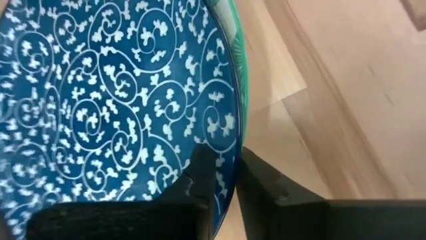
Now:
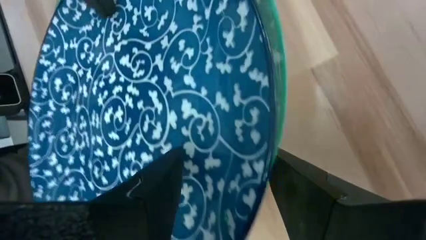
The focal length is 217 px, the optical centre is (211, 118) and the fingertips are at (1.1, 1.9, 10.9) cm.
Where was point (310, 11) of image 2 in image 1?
[280, 44]
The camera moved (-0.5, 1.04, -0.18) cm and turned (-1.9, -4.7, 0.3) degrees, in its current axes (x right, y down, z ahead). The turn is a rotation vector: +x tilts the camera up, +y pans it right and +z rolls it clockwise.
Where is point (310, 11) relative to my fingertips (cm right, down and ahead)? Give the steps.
Same point in image 1: (280, 44)
Lens distortion: small
Without the rotation = (280, 44) rotated by (1.9, 4.7, -0.3) degrees = (301, 33)
Parallax in y = 33 - 11 = 22 px
Pixels from centre = 33 - 118 = -85 px
Depth = (focal length * move down - pixels from centre * move ahead) / parallax = (217 * 1.04 - (-85) * (-0.18)) / 22 = (225.68 - 15.3) / 22 = 210.38 / 22 = 9.6 cm
Right of the camera = (x - centre x) * depth / focal length = (310 - 211) * 9.6 / 217 = 4.4 cm
Down from the camera = (y - centre y) * depth / focal length = (11 - 118) * 9.6 / 217 = -4.7 cm
From the fingertips = (right, down, depth) - fingertips = (4.4, -4.7, 9.6) - (1.1, 1.9, 10.9) = (3.3, -6.6, -1.3) cm
Is that point where the fingertips would close? no
